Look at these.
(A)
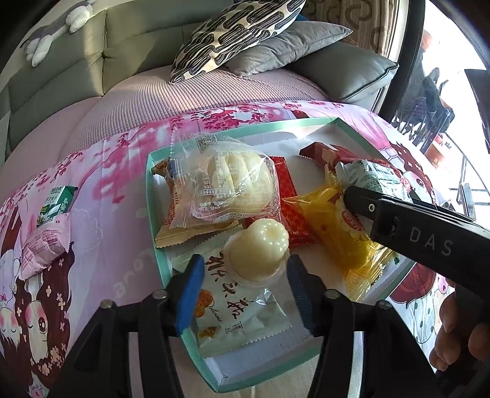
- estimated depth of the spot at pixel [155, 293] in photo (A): 74 mm
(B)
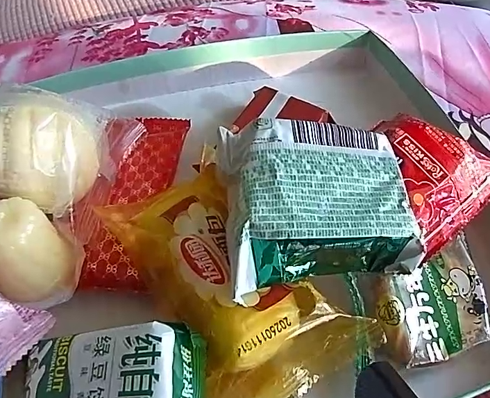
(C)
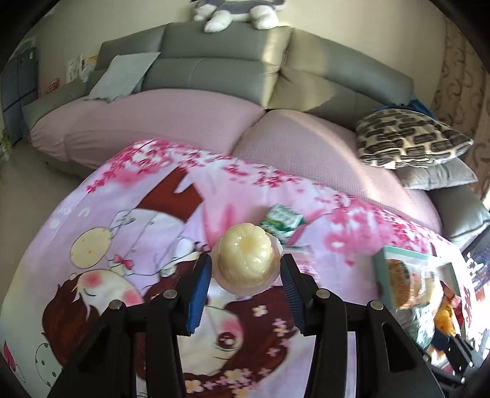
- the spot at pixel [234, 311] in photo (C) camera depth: 179 mm
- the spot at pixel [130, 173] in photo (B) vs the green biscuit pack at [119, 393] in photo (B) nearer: the green biscuit pack at [119, 393] in photo (B)
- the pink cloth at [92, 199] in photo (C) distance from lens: 223 mm
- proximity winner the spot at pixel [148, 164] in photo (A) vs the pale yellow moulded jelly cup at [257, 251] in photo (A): the pale yellow moulded jelly cup at [257, 251] in photo (A)
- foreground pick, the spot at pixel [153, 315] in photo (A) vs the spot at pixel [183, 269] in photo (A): the spot at pixel [153, 315] in photo (A)
